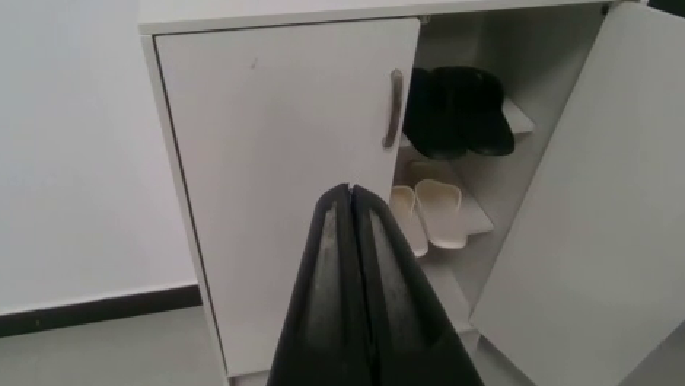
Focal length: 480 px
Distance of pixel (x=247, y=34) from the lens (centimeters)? Roughly 46.2cm
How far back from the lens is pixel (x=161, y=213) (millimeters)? Roughly 957mm
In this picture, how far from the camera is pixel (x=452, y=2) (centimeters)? Roughly 50.1cm
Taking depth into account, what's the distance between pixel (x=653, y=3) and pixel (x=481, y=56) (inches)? Roughly 10.1in
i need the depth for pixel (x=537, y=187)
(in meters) Roughly 0.766m
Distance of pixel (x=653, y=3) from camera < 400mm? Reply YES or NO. NO
